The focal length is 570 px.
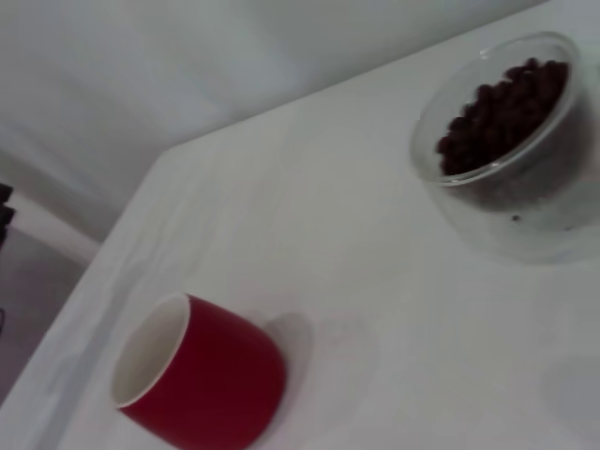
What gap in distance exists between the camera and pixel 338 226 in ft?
1.407

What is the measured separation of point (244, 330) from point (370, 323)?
0.086 meters

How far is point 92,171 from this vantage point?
41.76 inches

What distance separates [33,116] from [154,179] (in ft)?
0.859

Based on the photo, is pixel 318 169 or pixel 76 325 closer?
pixel 318 169

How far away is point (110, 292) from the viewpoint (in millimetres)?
725

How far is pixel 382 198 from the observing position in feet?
1.341

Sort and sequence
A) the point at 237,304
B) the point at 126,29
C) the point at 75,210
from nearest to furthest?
the point at 237,304
the point at 126,29
the point at 75,210

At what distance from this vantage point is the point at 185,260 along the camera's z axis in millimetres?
604

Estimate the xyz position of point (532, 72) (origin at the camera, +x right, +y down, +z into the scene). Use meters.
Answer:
(0.105, -0.071, 0.265)

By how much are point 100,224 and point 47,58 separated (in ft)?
1.938

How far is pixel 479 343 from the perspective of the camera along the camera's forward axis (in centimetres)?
28.3

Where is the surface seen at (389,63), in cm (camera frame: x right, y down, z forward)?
(7.9, -15.5, 54.0)

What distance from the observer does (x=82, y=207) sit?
1.248 metres

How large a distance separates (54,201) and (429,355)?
1.163m

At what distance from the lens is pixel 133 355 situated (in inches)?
14.96

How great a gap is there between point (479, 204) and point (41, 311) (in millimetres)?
1502

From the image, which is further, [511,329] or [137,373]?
[137,373]

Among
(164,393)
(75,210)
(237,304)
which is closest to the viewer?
(164,393)

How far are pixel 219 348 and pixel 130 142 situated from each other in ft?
2.118

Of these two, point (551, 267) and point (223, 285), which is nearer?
point (551, 267)

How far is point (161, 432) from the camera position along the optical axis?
1.104 ft

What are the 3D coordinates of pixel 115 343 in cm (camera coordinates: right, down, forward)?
(-20.6, 12.7, 61.7)
